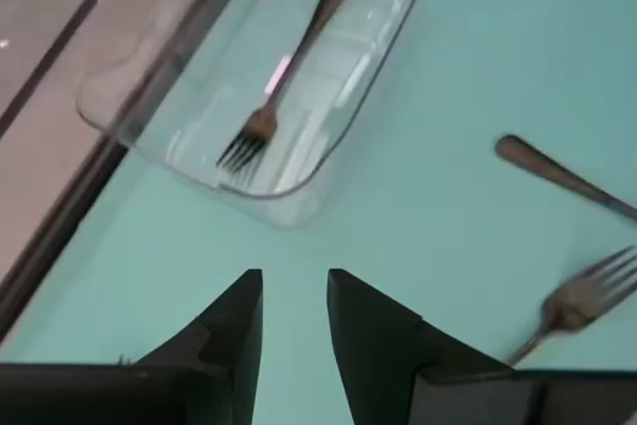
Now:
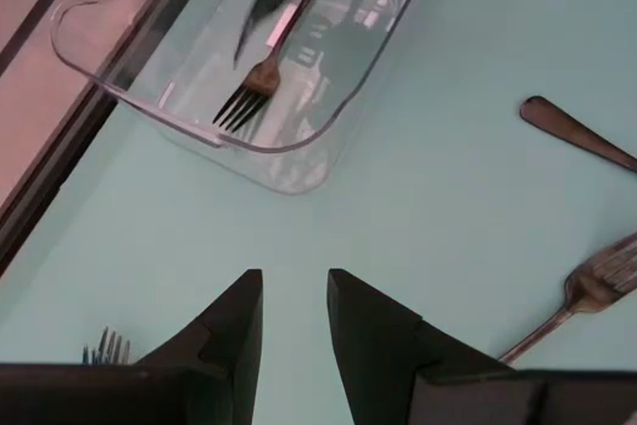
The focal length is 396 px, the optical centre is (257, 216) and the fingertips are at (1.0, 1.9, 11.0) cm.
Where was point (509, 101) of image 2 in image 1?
[484, 140]
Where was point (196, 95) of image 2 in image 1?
[200, 139]
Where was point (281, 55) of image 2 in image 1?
[278, 102]
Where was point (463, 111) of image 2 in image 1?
[442, 149]
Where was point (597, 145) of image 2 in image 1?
[568, 179]
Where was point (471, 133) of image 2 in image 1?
[451, 169]
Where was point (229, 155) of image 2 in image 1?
[231, 194]
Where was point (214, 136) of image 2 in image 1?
[216, 184]
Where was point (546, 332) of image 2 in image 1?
[526, 354]
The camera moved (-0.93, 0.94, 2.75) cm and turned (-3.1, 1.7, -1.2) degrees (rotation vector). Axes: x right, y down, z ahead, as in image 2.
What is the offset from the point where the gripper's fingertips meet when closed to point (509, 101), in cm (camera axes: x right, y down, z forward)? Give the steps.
Match in image 1: (484, 140)
Lens distortion: small
With the camera's turn undone = (484, 140) rotated by (3.1, -1.7, 1.2) degrees = (473, 124)
Disparity in x = 473 - 509 = -36 px
Pixels from centre = 473 - 257 = 216 px
Depth = (focal length · move right - pixels from centre · move ahead) / disparity = (396 · (-0.93) - 216 · 2.75) / (-36) = (-368.28 - 594) / (-36) = -962.28 / (-36) = 26.7 cm
Right of the camera ≈ 17.3 cm
Down from the camera ≈ -7.8 cm
From the fingertips = (right, down, depth) - fingertips = (17.3, -7.8, 26.7) - (1.0, 1.9, 11.0) = (16.3, -9.7, 15.7) cm
Is that point where the fingertips would close? no
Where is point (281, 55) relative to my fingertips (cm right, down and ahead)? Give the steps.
Match in image 1: (278, 102)
Lens distortion: small
With the camera's turn undone = (278, 102) rotated by (3.1, -1.7, 1.2) degrees = (269, 79)
Disparity in y = 79 - 55 = 24 px
Pixels from centre = 79 - 216 = -137 px
Depth = (focal length · move down - pixels from centre · move ahead) / disparity = (396 · 0.94 - (-137) · 2.75) / 24 = (372.24 - (-376.75)) / 24 = 748.99 / 24 = 31.2 cm
Right of the camera = (x - centre x) · depth / focal length = (281 - 257) · 31.2 / 396 = 1.9 cm
Down from the camera = (y - centre y) · depth / focal length = (55 - 216) · 31.2 / 396 = -12.7 cm
From the fingertips = (right, down, depth) - fingertips = (1.9, -12.7, 31.2) - (1.0, 1.9, 11.0) = (0.9, -14.6, 20.2) cm
Is that point where the fingertips would close? no
